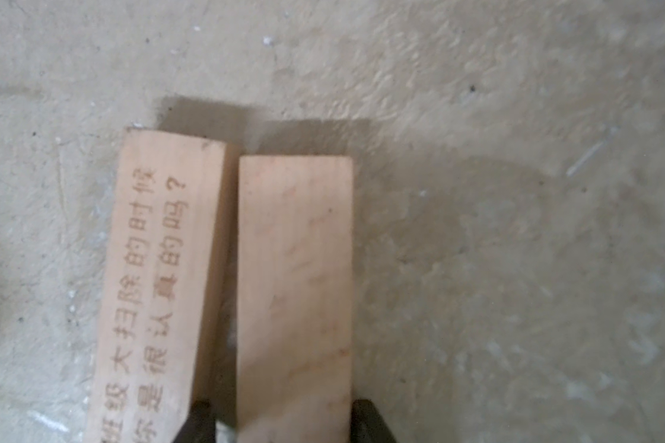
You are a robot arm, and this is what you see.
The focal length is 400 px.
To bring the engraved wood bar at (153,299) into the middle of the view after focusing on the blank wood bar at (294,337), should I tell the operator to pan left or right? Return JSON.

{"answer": "left"}

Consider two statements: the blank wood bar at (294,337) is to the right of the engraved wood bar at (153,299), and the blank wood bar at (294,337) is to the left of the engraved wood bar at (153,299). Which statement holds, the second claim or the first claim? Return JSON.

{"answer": "the first claim"}

